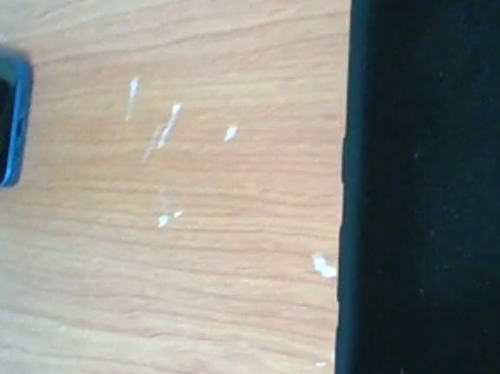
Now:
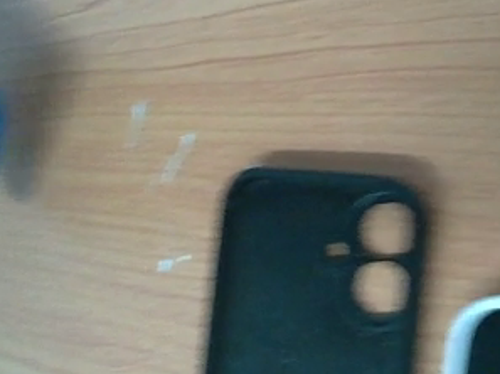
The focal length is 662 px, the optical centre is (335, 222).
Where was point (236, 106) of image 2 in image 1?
[215, 77]
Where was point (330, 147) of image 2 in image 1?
[294, 106]
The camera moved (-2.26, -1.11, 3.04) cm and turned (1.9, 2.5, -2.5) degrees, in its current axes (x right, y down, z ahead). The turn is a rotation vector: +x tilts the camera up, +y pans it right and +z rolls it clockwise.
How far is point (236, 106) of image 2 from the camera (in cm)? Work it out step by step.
In image 1: (215, 77)
Lens distortion: small
Without the rotation = (215, 77) rotated by (-1.9, -2.5, 2.5) degrees = (192, 93)
Shift in x = 192 - 236 = -44 px
Pixels from centre = 192 - 335 = -143 px
Depth = (focal length × move right - pixels from centre × move ahead) / shift = (662 × (-2.26) - (-143) × 3.04) / (-44) = (-1496.12 - (-434.72)) / (-44) = -1061.4 / (-44) = 24.1 cm
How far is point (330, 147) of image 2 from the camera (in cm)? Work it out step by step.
In image 1: (294, 106)
Lens distortion: small
Without the rotation = (294, 106) rotated by (-1.9, -2.5, 2.5) degrees = (270, 126)
Shift in x = 270 - 330 = -60 px
Pixels from centre = 270 - 335 = -65 px
Depth = (focal length × move right - pixels from centre × move ahead) / shift = (662 × (-2.26) - (-65) × 3.04) / (-60) = (-1496.12 - (-197.6)) / (-60) = -1298.52 / (-60) = 21.6 cm
